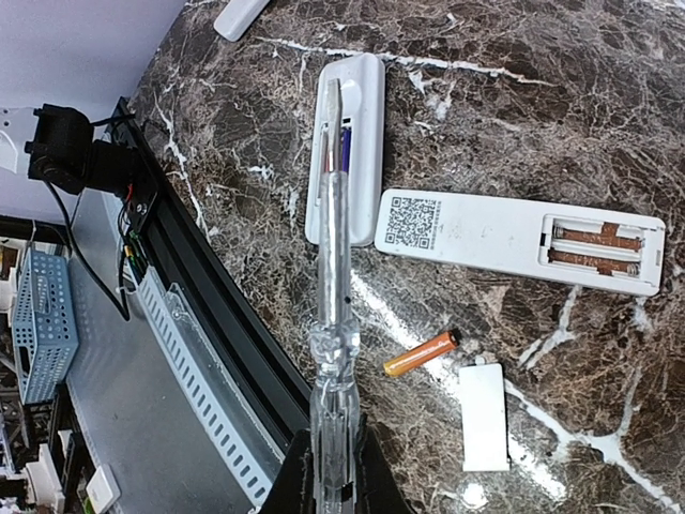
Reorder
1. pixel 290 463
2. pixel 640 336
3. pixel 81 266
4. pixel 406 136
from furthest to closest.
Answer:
pixel 81 266, pixel 406 136, pixel 640 336, pixel 290 463

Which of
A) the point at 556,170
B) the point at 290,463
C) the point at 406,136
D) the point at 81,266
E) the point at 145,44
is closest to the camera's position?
the point at 290,463

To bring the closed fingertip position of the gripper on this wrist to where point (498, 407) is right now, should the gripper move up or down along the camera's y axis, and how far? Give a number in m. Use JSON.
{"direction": "down", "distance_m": 0.026}

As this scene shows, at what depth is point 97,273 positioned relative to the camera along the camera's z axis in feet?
1.548

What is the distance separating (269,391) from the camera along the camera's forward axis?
0.259m

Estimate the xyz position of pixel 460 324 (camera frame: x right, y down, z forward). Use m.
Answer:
(0.069, 0.036, 0.188)

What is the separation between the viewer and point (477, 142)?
191 mm

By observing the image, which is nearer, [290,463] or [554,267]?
[290,463]

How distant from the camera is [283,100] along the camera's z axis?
0.929 ft

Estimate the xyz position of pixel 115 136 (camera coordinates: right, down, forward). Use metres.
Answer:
(-0.343, -0.191, 0.488)

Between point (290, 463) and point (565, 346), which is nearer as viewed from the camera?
point (290, 463)

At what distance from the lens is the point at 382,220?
197mm

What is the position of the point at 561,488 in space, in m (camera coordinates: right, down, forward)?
(0.121, 0.123, 0.141)

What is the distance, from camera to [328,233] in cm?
8.5

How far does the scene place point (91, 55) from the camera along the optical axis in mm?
438

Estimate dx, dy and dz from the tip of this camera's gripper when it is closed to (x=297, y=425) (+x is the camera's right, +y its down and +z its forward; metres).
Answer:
(-0.026, 0.068, 0.149)

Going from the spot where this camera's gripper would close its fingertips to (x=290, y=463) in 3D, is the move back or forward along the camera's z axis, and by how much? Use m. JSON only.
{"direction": "back", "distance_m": 0.019}

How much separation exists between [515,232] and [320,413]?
0.125 metres

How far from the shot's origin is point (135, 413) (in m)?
0.375

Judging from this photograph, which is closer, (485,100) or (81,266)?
(485,100)

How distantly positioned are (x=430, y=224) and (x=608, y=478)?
16.9 centimetres

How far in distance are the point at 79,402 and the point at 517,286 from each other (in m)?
0.680

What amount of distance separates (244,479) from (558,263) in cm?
27.9

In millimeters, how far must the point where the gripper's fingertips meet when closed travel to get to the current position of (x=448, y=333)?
109

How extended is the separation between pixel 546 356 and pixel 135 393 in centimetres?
42.2

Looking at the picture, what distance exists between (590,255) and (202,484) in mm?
363

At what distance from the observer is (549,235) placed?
0.487ft
